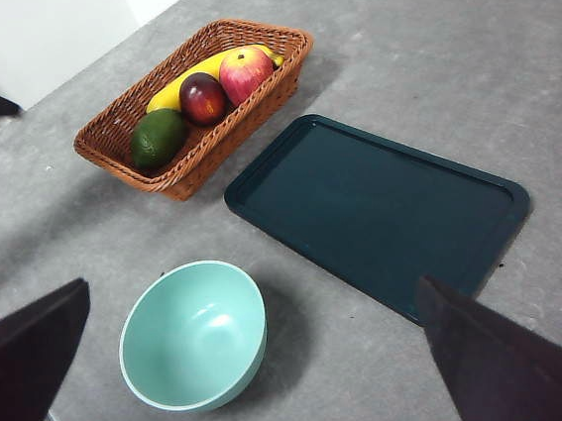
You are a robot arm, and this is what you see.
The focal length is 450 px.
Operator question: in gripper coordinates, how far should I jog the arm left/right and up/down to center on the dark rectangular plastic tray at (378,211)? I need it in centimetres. It's 12.1 centimetres to the right and 11.0 centimetres down in the gripper's frame.
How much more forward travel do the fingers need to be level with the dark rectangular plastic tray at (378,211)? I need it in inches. Roughly 11.4 inches ahead of the tips.
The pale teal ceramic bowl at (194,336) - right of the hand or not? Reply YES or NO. NO
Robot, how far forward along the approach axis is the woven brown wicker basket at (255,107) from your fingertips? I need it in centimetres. Close to 40.4 centimetres.
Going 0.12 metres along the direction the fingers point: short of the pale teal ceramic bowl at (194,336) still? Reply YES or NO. YES
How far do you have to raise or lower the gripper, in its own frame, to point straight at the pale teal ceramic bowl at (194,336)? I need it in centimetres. The up/down move of the end effector in its own frame that lines it up with the pale teal ceramic bowl at (194,336) is 19.8 centimetres down.
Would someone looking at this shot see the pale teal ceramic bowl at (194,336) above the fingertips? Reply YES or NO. NO.
